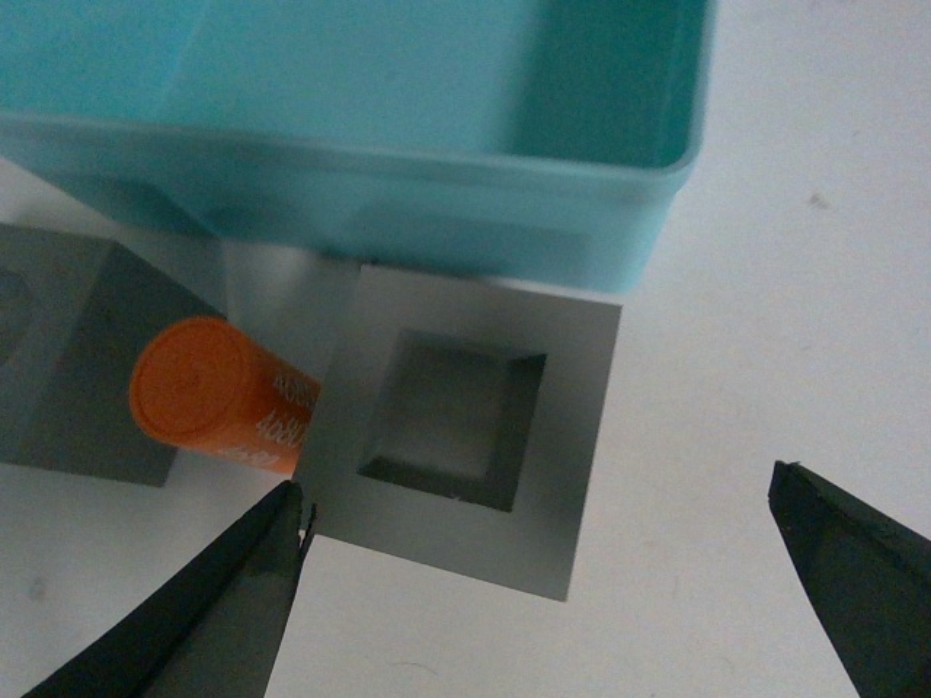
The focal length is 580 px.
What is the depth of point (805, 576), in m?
0.093
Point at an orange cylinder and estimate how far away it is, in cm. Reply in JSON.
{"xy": [211, 393], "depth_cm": 19.7}
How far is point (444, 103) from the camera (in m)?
0.319
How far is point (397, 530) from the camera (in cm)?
17.2
